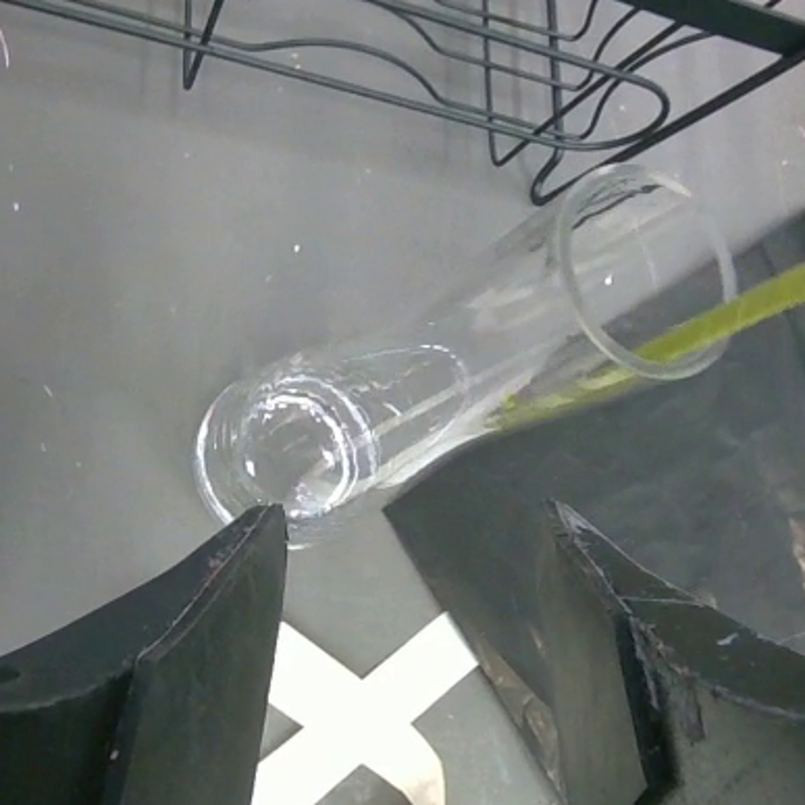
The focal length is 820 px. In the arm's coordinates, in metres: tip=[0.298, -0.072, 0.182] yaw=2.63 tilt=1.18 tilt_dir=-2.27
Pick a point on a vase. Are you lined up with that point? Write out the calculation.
Vase: at (323, 433)
Going straight down, the gripper lands at: (222, 581)
Gap right in the image: about 0.028 m
Gap up in the image: about 0.052 m
Image right, in the arm's axes = (cos(yaw), sin(yaw)) = (cos(2.63), sin(2.63)) = (-0.872, 0.490)
Image up, in the arm's axes = (-sin(yaw), cos(yaw)) = (-0.490, -0.872)
Move = gap right * image right + gap up * image up = 0.028 * (-0.872, 0.490) + 0.052 * (-0.490, -0.872) = (-0.050, -0.032) m
New position = tip + move = (0.298, -0.072) + (-0.050, -0.032) = (0.248, -0.104) m
Length of the move = sqrt((-0.050)^2 + (-0.032)^2) = 0.059 m
Lined up (within 0.02 m)? 0.059 >= 0.02, so no
